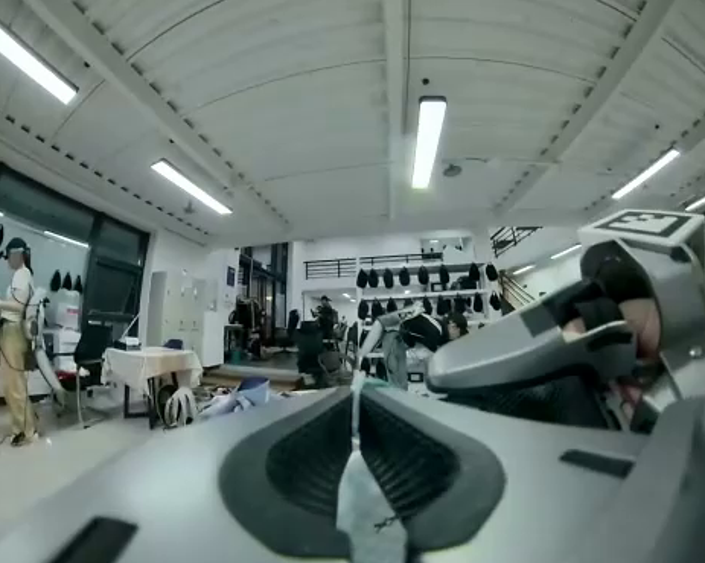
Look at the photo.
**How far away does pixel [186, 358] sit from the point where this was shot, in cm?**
202.5 cm

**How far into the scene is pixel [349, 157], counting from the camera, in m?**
2.376 m

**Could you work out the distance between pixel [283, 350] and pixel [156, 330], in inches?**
115.6 in

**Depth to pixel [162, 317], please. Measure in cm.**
271.6 cm

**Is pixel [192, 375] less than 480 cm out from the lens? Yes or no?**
Yes

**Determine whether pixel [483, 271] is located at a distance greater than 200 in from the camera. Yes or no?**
No

